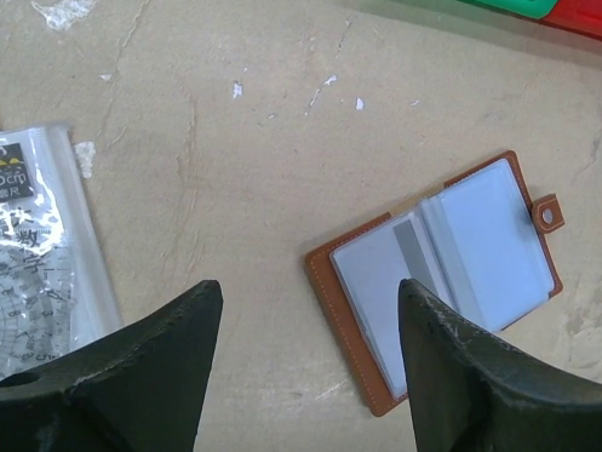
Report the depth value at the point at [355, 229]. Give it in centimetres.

about 26.7 centimetres

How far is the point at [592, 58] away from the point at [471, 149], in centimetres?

about 13.2 centimetres

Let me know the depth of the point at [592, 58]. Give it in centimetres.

about 32.6 centimetres

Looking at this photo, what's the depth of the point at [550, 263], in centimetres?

about 30.3 centimetres

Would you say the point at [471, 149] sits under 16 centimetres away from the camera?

no

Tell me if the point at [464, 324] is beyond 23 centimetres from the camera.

no

